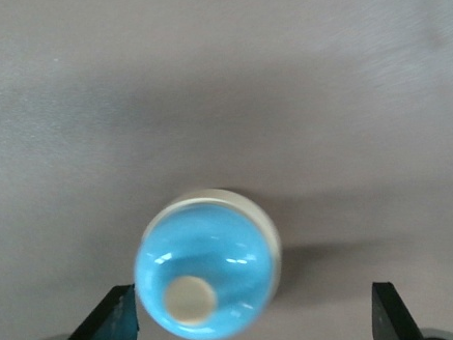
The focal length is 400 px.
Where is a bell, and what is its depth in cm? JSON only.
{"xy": [207, 264], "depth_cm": 15.7}
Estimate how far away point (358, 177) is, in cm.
18.4
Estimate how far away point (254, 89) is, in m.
0.18
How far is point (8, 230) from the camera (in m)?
0.20
